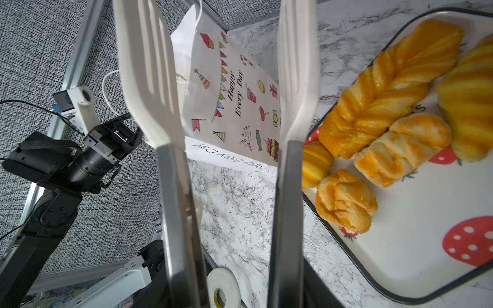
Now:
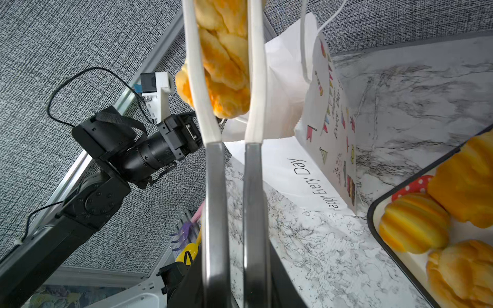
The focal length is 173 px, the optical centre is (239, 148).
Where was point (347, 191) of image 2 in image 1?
[266, 152]
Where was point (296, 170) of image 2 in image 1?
[207, 151]
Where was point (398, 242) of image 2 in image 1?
hidden
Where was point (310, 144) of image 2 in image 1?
[199, 132]
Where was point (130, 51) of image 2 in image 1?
[48, 59]
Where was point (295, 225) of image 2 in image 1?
[243, 187]
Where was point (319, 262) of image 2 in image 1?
[260, 210]
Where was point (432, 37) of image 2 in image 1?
out of view
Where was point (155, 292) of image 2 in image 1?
[137, 268]
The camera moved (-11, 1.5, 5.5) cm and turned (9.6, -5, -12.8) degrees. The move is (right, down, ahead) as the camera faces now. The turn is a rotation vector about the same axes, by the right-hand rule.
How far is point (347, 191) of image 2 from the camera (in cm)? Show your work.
Same point in image 1: (266, 152)
Lens distortion: small
Corrected for the turn = (266, 152) rotated by (-9.6, 5, 12.8) degrees = (277, 189)
Disparity in x = 277 - 347 = -70 px
Pixels from centre = 277 - 239 = 38 px
Depth = (focal length × move right - pixels from centre × move ahead) / disparity = (173 × (-11) - 38 × 5.5) / (-70) = (-1903 - 209) / (-70) = -2112 / (-70) = 30.2 cm
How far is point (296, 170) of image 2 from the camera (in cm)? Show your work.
Same point in image 1: (207, 151)
Lens distortion: small
Corrected for the turn = (207, 151) rotated by (-9.6, 5, 12.8) degrees = (219, 174)
Disparity in x = 219 - 296 = -77 px
Pixels from centre = 219 - 239 = -20 px
Depth = (focal length × move right - pixels from centre × move ahead) / disparity = (173 × (-11) - (-20) × 5.5) / (-77) = (-1903 - (-110)) / (-77) = -1793 / (-77) = 23.3 cm
